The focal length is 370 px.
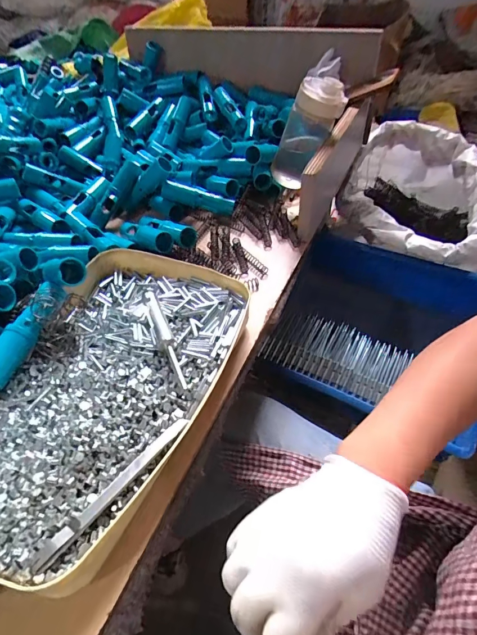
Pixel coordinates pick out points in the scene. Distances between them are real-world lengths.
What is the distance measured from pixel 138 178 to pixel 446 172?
0.73m

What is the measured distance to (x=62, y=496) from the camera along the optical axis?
0.27 metres

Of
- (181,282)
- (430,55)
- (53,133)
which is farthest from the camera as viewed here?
(430,55)

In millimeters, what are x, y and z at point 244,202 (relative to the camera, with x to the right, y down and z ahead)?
(11, -193, 620)

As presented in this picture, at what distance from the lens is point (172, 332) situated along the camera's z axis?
0.39m

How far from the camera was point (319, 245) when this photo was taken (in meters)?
0.73

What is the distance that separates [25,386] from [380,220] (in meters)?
0.63

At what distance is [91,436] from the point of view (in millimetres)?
305

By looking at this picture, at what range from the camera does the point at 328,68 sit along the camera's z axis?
707 millimetres

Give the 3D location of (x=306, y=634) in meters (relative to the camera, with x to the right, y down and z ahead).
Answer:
(0.037, 0.171, 0.199)

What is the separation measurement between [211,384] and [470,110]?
2.31 meters

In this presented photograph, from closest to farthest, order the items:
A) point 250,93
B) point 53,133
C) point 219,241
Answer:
point 219,241
point 53,133
point 250,93

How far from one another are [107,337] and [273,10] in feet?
8.19

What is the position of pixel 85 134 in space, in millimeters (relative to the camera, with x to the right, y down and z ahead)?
(-317, -380, 767)

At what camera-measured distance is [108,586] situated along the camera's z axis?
27.0 cm

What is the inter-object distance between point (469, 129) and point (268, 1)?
1.30 metres

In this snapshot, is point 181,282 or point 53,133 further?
point 53,133

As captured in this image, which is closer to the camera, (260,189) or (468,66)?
(260,189)

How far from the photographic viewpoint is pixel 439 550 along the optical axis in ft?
1.19

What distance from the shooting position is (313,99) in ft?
1.70

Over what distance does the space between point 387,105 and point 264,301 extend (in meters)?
2.19

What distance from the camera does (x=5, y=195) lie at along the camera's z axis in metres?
0.56

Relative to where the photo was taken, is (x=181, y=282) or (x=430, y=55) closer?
(x=181, y=282)
